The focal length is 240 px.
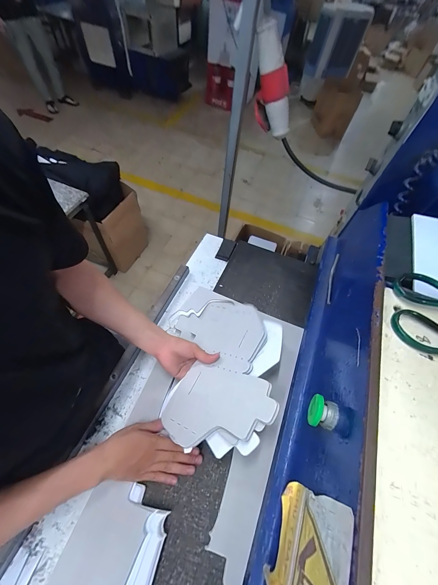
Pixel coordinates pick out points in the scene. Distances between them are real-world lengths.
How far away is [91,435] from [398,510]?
0.516 metres

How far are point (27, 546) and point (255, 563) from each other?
0.388 meters

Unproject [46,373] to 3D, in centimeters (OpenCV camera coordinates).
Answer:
(-20.1, 9.5, 27.8)

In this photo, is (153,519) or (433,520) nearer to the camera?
(433,520)

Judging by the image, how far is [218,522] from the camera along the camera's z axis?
412 mm

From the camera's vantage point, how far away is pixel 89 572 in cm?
36.8

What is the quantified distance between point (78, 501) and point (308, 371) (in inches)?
19.26

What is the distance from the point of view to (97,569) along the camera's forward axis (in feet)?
1.205

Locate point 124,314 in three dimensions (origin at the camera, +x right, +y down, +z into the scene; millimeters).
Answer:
(-187, 44, 471)

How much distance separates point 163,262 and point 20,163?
5.765 ft

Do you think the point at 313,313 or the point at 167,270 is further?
the point at 167,270

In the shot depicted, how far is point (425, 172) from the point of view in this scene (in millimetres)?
454

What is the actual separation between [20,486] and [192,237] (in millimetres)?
1921

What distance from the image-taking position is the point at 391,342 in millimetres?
292

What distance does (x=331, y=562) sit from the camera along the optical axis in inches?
8.27

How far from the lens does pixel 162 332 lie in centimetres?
50.0

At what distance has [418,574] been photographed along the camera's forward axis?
7.44 inches

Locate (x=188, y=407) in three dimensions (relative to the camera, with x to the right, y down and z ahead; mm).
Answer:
(-57, 215, 445)

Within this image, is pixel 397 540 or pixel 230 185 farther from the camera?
pixel 230 185

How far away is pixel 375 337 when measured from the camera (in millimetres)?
287

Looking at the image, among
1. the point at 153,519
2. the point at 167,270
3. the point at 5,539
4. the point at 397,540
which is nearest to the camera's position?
the point at 397,540

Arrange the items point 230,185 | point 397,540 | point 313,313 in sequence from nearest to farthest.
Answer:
point 397,540
point 313,313
point 230,185

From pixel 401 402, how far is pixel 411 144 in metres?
0.480
